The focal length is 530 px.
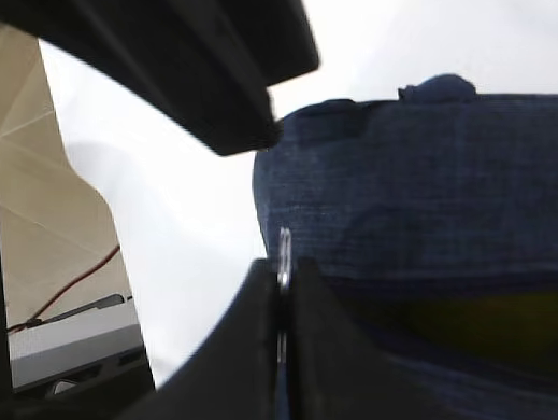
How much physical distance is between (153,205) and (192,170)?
41 mm

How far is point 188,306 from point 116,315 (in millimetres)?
660

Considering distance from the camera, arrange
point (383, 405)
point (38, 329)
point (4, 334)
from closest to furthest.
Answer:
point (383, 405)
point (4, 334)
point (38, 329)

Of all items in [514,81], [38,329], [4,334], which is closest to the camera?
[514,81]

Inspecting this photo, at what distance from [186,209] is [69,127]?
0.136 meters

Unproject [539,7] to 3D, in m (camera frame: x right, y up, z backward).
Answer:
(0.184, 0.144, -0.368)

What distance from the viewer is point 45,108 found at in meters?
1.524

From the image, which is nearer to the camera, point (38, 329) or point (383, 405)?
point (383, 405)

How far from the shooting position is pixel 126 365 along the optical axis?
80.1 centimetres

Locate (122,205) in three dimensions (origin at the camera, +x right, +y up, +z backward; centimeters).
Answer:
(-12.3, 0.4, -41.7)

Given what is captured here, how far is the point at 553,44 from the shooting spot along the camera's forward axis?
35.9 centimetres

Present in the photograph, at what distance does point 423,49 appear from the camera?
0.383 meters

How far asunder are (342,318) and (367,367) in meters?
0.015

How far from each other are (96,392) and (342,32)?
560 mm

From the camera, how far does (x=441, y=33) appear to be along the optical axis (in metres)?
0.382

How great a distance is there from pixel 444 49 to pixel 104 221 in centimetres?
119.1

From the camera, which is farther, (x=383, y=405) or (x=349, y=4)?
(x=349, y=4)

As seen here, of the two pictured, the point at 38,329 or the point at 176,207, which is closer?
the point at 176,207

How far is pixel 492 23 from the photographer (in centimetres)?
37.4

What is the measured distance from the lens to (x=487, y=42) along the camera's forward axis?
371mm

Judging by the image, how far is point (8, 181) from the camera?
1.492 m

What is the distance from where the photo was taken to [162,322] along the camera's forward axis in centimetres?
38.6

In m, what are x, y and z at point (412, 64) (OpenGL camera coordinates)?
(0.098, 0.107, -0.382)
